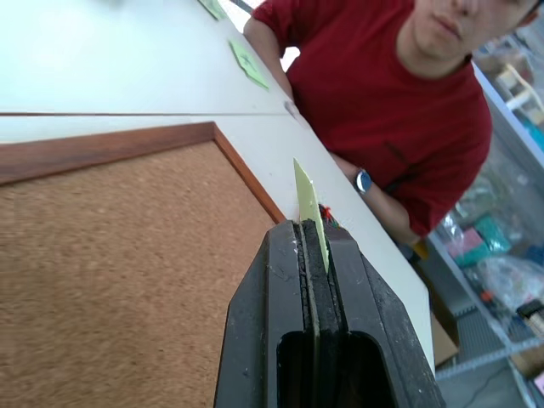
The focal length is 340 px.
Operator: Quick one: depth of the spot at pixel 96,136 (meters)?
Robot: 0.182m
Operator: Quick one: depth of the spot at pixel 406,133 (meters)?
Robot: 0.682m
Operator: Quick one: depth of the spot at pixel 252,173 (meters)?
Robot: 0.306m
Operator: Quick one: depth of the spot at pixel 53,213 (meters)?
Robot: 0.142m
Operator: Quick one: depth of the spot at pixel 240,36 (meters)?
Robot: 0.607m
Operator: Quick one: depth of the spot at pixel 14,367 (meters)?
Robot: 0.105m
